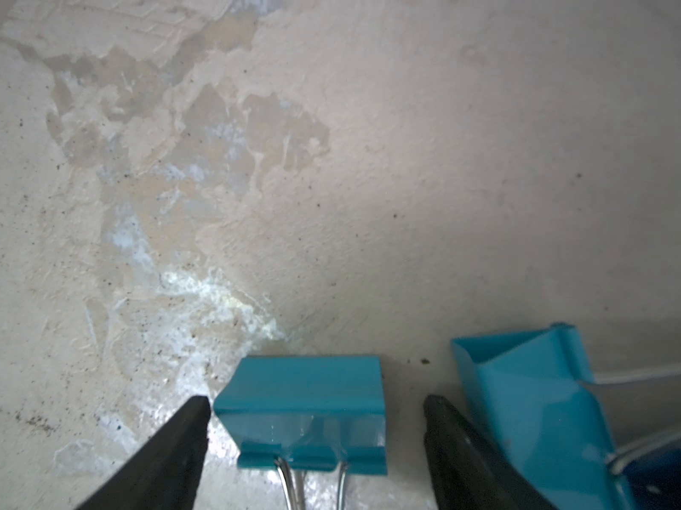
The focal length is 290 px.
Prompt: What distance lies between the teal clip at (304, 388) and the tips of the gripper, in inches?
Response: Something like 0.6in.

